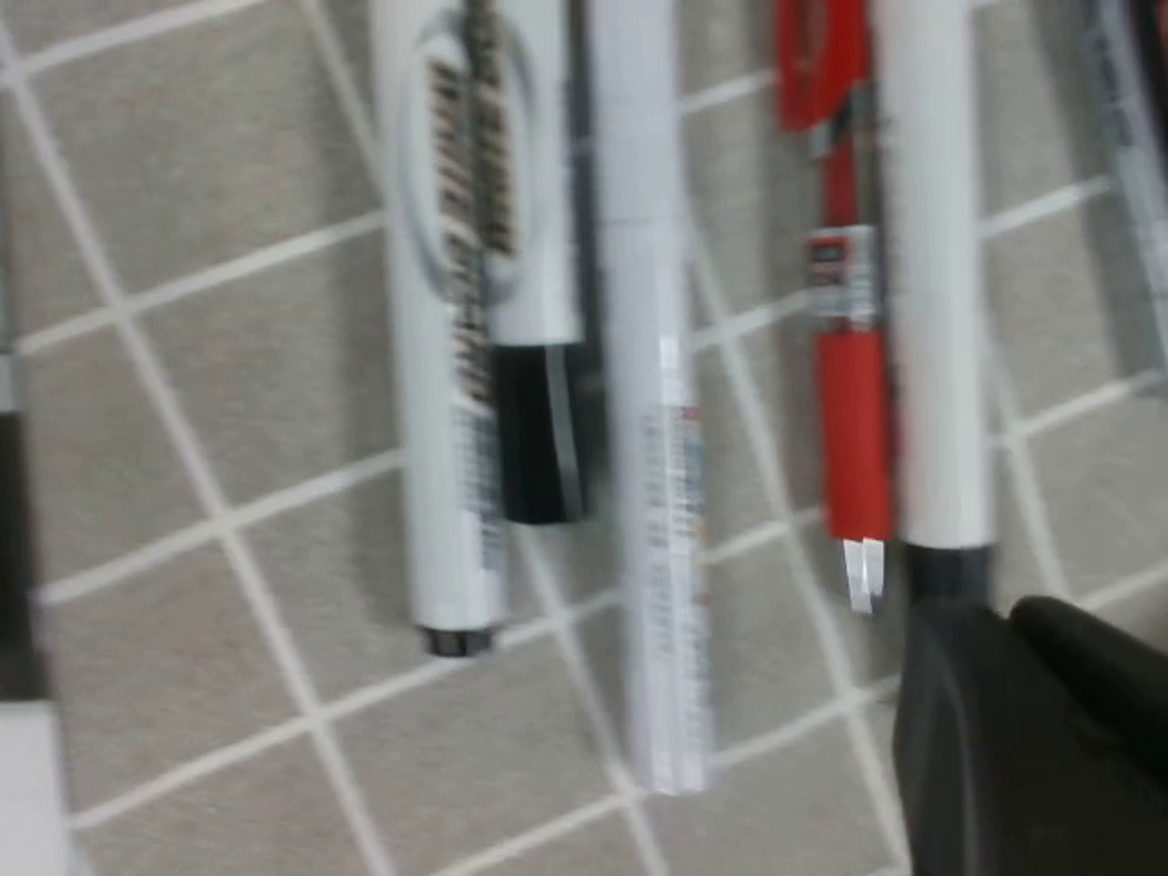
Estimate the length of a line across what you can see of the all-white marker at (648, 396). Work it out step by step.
Physical span ≈ 1.5 cm
Endpoints: (609, 399), (696, 394)
Apparent span = √((696 − 609)² + (399 − 394)²) = 87 px
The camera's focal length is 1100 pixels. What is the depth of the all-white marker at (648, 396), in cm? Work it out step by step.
Depth = focal length × physical span / apparent span = 1100 × 1.5 / 87 = 19.0 cm
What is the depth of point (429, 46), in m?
0.176
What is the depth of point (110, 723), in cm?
19.7
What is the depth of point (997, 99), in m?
0.206
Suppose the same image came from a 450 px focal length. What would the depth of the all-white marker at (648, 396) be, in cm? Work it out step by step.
Depth = focal length × physical span / apparent span = 450 × 1.5 / 87 = 7.8 cm
